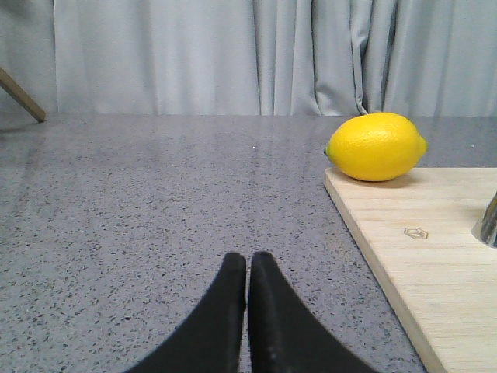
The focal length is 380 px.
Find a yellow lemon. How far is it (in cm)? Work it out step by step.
Location: (377, 146)
Edge pixels: (348, 175), (405, 118)
Size in the image = √((405 - 348)² + (175 - 118)²) = 81 px
Actual size ≈ 7.5 cm
Distance from the camera = focal length · actual size / size in the image = 380 · 7.5 / 81 = 35.2 cm
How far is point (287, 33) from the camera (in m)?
0.663
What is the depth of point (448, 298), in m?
0.224
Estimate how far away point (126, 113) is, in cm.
71.9
